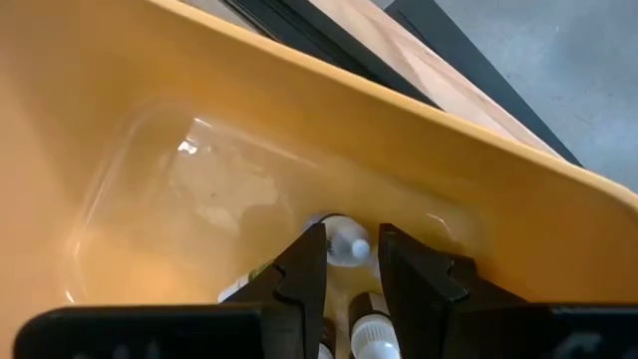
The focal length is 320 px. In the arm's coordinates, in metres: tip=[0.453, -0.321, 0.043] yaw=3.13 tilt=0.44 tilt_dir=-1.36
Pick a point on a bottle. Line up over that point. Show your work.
Bottle: pixel (373, 338)
Spot straight below the gripper: (355, 230)
Offset right in the picture ~ 0.006 m
Offset up in the picture ~ -0.037 m
Picture right, in the arm's axes = (cos(yaw), sin(yaw)) = (cos(3.13), sin(3.13)) = (-1.000, 0.012)
Picture up, in the arm's axes = (-sin(yaw), cos(yaw)) = (-0.012, -1.000)
Move = offset right * picture right + offset up * picture up = 0.006 * (-1.000, 0.012) + (-0.037) * (-0.012, -1.000) = (-0.006, 0.037) m
Goal = tip + move = (0.453, -0.321) + (-0.006, 0.037) = (0.447, -0.284) m
Distance to move = sqrt((-0.006)**2 + 0.037**2) = 0.037 m
Already lined up (within 0.02 m)? 0.037 >= 0.02, so no
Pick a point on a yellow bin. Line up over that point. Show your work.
Yellow bin: pixel (189, 136)
Spot straight below the gripper: (355, 230)
Offset right in the picture ~ -0.076 m
Offset up in the picture ~ 0.041 m
Picture right, in the arm's axes = (cos(yaw), sin(yaw)) = (cos(3.13), sin(3.13)) = (-1.000, 0.012)
Picture up, in the arm's axes = (-sin(yaw), cos(yaw)) = (-0.012, -1.000)
Move = offset right * picture right + offset up * picture up = -0.076 * (-1.000, 0.012) + 0.041 * (-0.012, -1.000) = (0.076, -0.042) m
Goal = tip + move = (0.453, -0.321) + (0.076, -0.042) = (0.529, -0.363) m
Distance to move = sqrt(0.076**2 + (-0.042)**2) = 0.087 m
Already lined up (within 0.02 m)? 0.087 >= 0.02, so no
